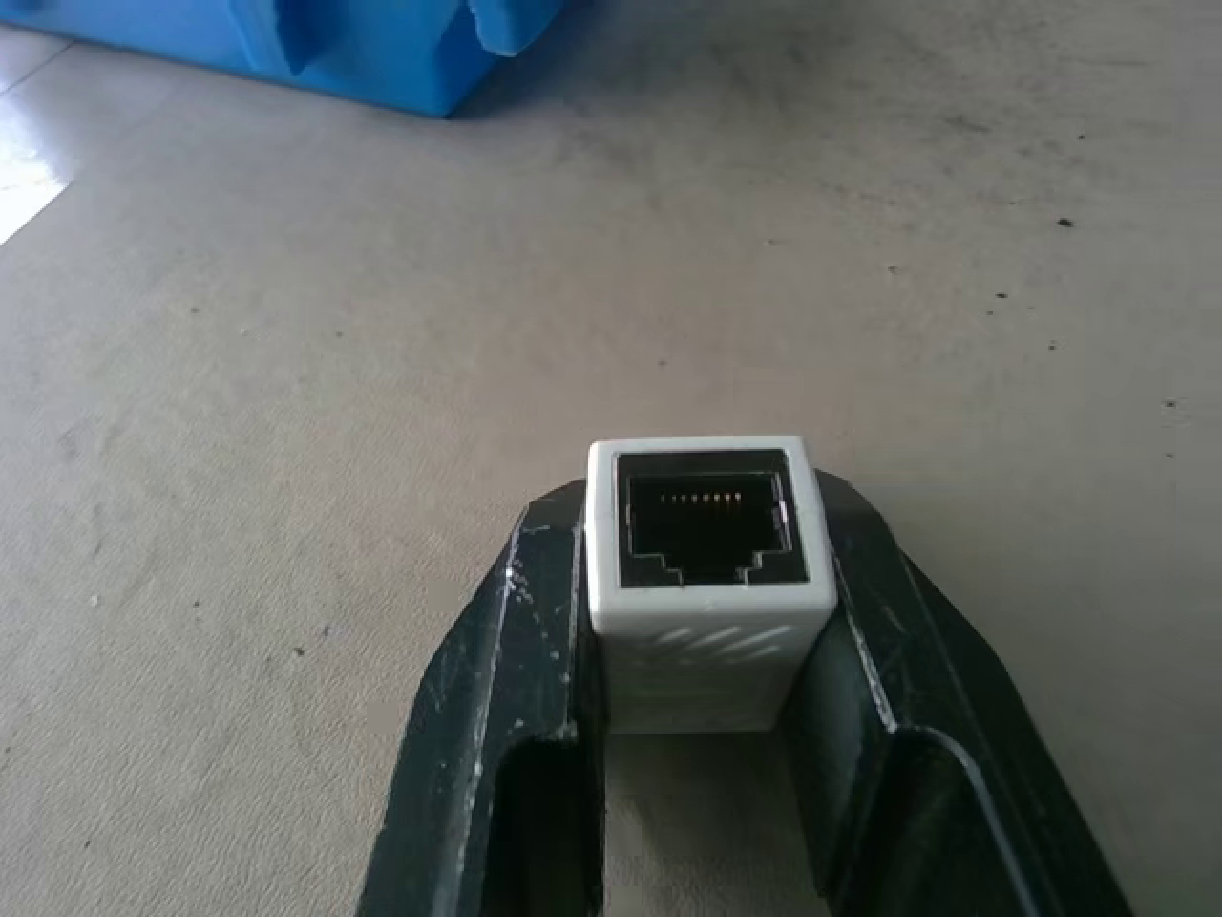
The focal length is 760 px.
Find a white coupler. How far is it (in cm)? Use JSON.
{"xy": [713, 625], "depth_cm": 6.5}
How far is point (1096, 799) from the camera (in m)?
0.08
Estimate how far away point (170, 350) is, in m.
0.12
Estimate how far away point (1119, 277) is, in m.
0.13
